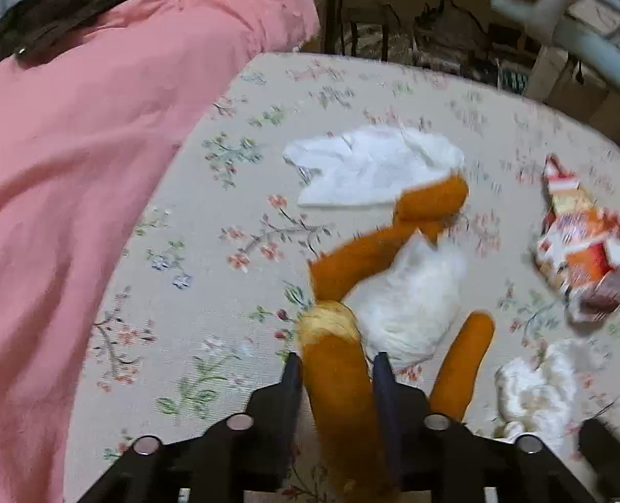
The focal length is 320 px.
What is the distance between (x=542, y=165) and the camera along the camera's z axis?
21.7 cm

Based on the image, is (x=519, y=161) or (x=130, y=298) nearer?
(x=130, y=298)

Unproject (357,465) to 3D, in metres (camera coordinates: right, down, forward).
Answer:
(0.015, 0.074, 0.090)

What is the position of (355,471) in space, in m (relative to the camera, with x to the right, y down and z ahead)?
(0.015, 0.076, 0.089)

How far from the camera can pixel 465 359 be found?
118 mm

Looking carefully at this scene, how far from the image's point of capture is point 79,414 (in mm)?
107

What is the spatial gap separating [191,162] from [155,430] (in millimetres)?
164

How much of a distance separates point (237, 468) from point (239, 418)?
0.016 meters

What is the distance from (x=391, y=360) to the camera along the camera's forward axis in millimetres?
127

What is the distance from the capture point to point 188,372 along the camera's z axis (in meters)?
0.124

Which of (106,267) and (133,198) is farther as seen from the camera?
(133,198)

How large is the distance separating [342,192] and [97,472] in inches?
7.73

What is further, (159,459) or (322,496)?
(322,496)

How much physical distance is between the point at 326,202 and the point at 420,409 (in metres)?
0.124

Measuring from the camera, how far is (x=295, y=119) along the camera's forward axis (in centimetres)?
22.5

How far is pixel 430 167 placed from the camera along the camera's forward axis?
7.50 inches

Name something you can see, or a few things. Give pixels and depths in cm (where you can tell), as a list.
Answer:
- flat tissue (372, 166): 18.6 cm
- white tissue wad (413, 299): 13.2 cm
- pink blanket (55, 182)

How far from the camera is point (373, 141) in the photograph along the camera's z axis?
0.194m
